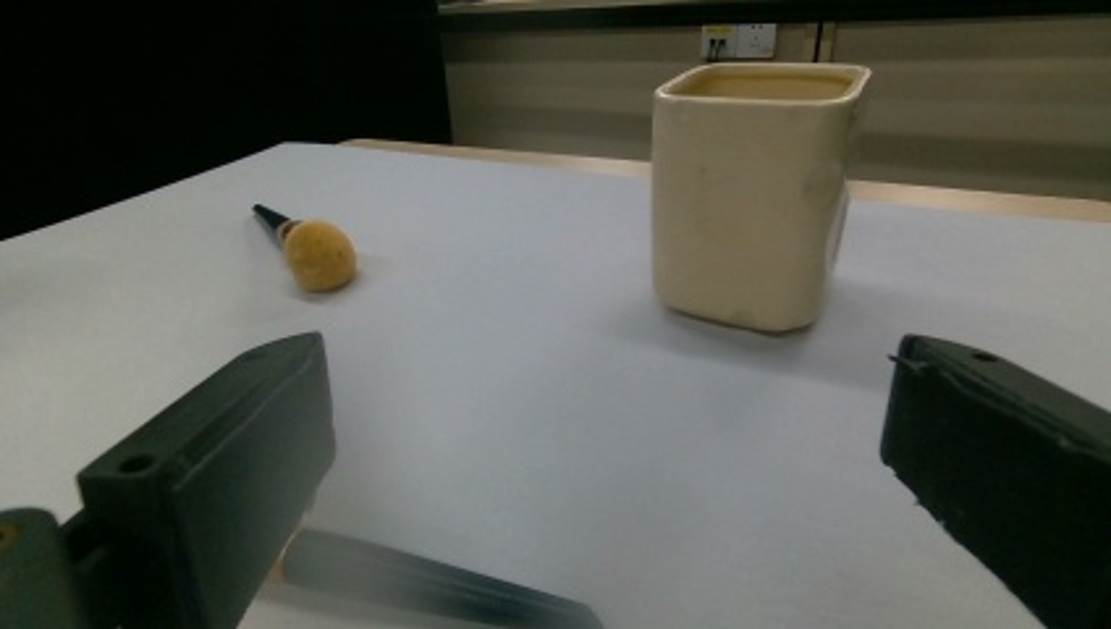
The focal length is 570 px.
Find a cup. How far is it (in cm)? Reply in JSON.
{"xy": [753, 121], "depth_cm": 22.1}
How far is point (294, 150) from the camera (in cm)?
64.5
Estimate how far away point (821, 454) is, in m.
0.21
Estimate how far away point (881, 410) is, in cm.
22.3
